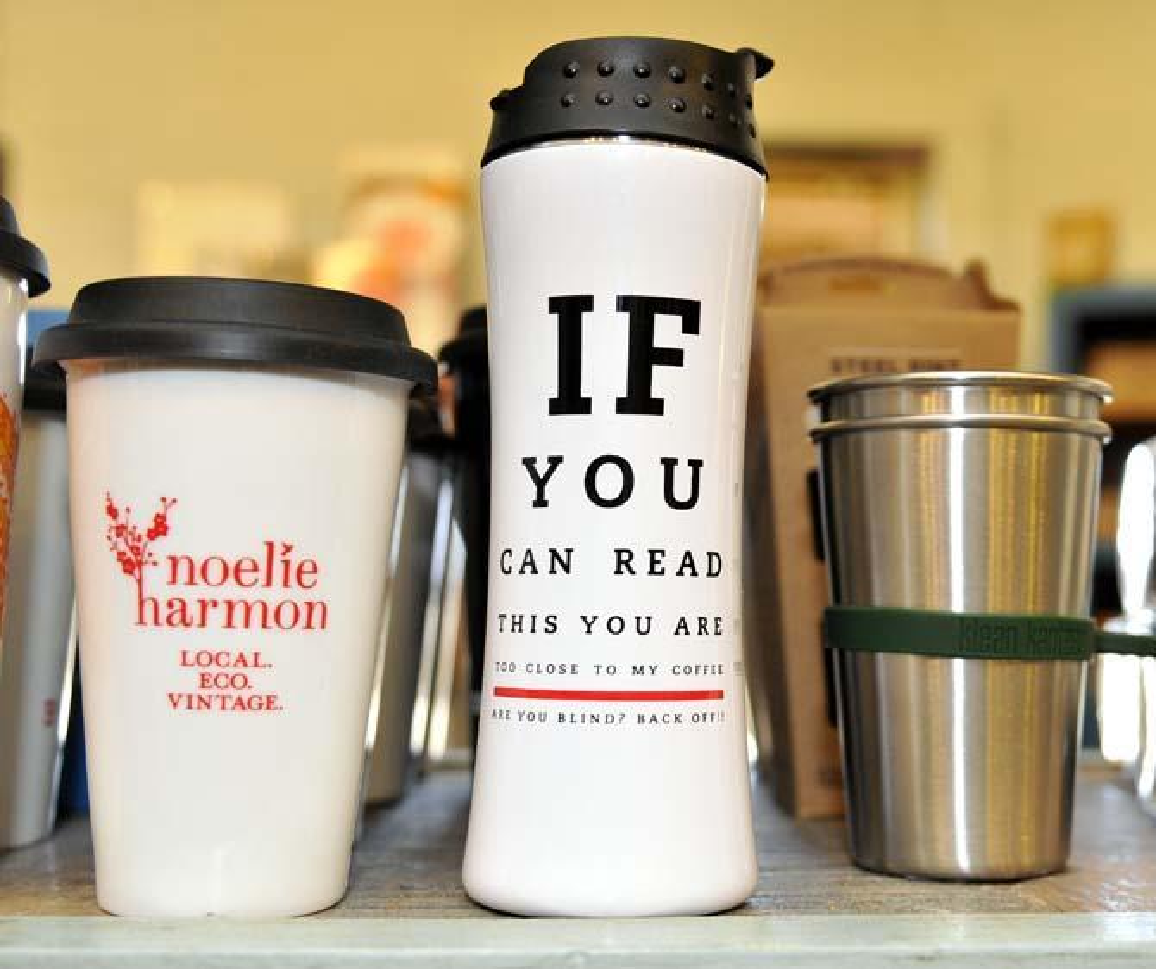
Between the black lid @ (235, 328) and the stainless steel cup @ (960, 552), what's the distance in inches? Answer in JSON.
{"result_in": 8.2}
Between the white travel mug @ (616, 480) and the green silicone band @ (958, 633), what's the distance in inches? Answer in JSON.
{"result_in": 4.3}
Between the cardboard box @ (785, 475) and pixel (121, 543), what's the distance in inches? Answer in JSON.
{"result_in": 10.7}
Between the metal cup rim @ (965, 421) and pixel (977, 564), what's the distance in inches? Answer in JSON.
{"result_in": 1.6}
Between pixel (131, 466) and pixel (276, 456), what's the distance in inches? Answer in JSON.
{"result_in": 1.4}
Please report the distance between the lens and the black lid @ (235, 328). Measure in inches. Answer in JSON.
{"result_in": 20.7}
Say the depth of the metal cup rim @ (965, 421). Measure in inches. Answer in JSON.
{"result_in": 23.3}
Who's farther from the camera here, the cardboard box or the stainless steel cup @ (960, 552)? Answer in JSON.
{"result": "cardboard box"}
